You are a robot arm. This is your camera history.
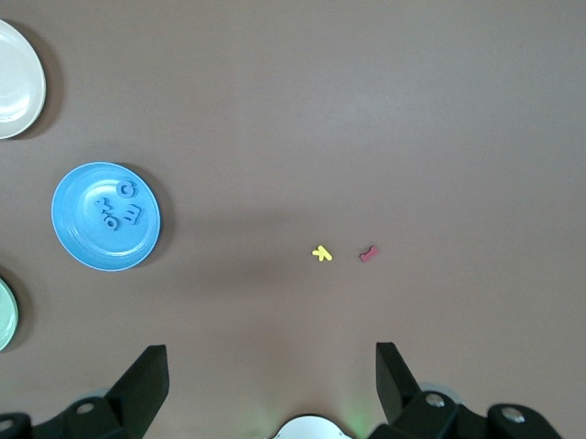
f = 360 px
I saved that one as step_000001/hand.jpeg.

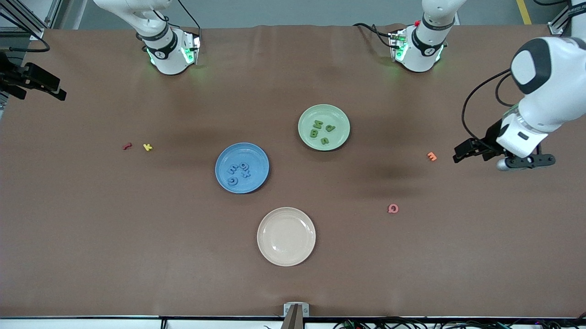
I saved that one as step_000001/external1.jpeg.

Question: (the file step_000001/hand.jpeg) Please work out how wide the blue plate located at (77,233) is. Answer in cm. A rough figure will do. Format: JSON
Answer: {"answer_cm": 20}

